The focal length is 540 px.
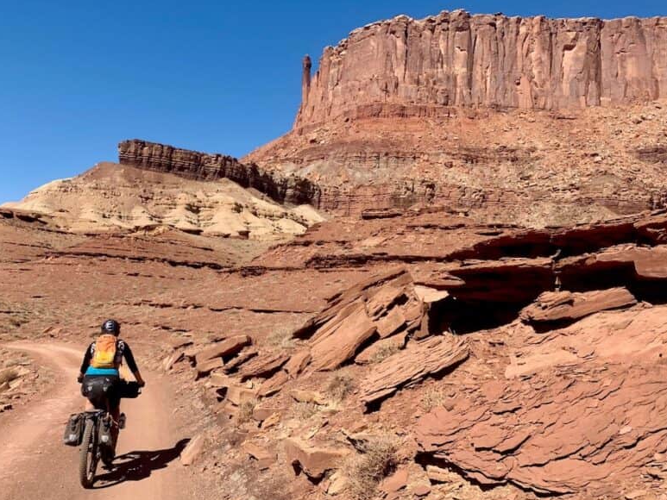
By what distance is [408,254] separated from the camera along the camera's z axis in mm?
29550

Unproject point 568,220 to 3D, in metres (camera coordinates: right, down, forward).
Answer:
(20.32, -2.61, 47.90)

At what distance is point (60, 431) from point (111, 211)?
6316cm

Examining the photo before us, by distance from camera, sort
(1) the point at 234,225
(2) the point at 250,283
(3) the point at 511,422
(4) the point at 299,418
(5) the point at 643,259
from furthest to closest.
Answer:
(1) the point at 234,225, (2) the point at 250,283, (4) the point at 299,418, (5) the point at 643,259, (3) the point at 511,422

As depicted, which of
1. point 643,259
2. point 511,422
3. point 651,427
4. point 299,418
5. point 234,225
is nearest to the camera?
point 651,427

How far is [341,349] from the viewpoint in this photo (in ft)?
31.8

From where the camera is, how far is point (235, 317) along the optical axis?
2566cm

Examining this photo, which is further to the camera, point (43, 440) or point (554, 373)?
point (43, 440)

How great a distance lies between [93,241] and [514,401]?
51056mm

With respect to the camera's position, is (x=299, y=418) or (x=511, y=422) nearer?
(x=511, y=422)

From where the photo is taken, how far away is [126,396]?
274 inches

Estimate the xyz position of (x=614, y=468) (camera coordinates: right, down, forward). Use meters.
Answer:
(1.92, 1.49, 3.84)

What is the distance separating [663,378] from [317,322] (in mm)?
8782

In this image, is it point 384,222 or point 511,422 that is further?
point 384,222

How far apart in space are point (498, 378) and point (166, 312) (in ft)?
90.4

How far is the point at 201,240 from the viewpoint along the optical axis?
61052 mm

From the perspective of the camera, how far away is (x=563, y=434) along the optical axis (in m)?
4.34

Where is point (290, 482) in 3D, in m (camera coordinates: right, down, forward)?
(-0.48, 2.55, 6.03)

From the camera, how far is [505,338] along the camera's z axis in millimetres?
7284

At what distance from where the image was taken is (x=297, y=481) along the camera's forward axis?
5.98 meters

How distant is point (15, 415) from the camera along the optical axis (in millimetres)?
9725

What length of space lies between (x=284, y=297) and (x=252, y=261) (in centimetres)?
1408

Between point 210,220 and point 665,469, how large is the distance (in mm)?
68856
